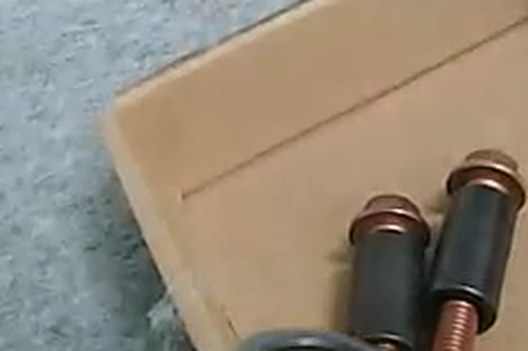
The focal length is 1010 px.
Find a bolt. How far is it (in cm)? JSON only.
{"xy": [488, 187], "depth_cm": 25.7}
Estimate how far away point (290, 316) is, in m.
0.260
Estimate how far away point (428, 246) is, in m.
0.259
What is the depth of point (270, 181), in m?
0.298
